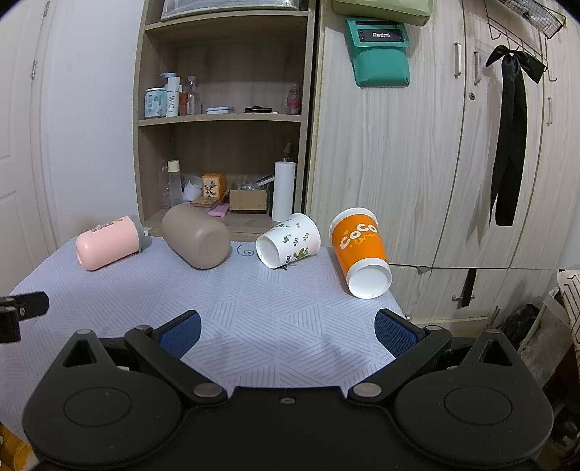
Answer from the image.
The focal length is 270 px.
Give me the width of the white paper cup seen at 294,239, please. Give it in inches.

about 2.4 in

Give me the width of the orange cup seen at 353,233, please. Give it in inches.

about 2.6 in

So how far is the taupe cup seen at 200,237 from the orange cup seen at 353,233, in inches?

about 8.4 in

Work out how far the white paper cup seen at 294,239 is from the camera's viewpoint. Give it in inches.

about 15.5 in

If you measured straight from the pink cup seen at 117,239 to the white patterned cloth seen at 293,328 with a ruler, what would you get, in inches?

about 11.7 in

How much does the white paper cup seen at 294,239 measure along its longest side, in inches?

about 3.9 in

